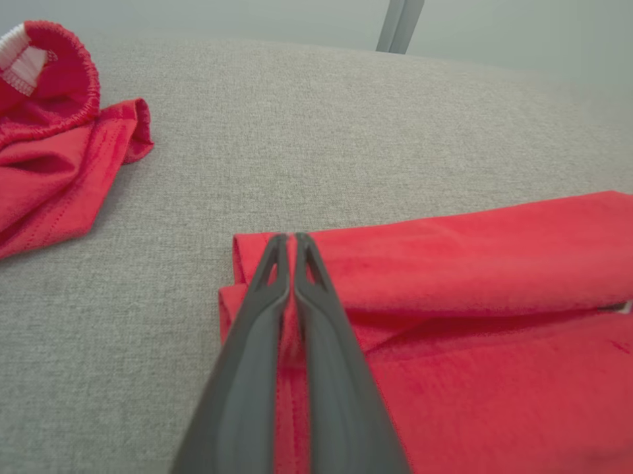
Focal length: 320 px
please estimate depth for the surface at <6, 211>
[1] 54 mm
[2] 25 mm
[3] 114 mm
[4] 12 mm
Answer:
[3] 114 mm
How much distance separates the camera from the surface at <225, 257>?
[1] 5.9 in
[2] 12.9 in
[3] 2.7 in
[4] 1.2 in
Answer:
[1] 5.9 in
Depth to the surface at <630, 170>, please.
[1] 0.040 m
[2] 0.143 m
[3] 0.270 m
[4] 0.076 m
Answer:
[3] 0.270 m
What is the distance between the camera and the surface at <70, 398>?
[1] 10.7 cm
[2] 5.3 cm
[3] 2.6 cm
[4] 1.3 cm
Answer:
[1] 10.7 cm
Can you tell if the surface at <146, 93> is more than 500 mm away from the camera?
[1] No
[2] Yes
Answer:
[1] No
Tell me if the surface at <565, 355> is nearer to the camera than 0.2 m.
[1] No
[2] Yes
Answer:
[2] Yes
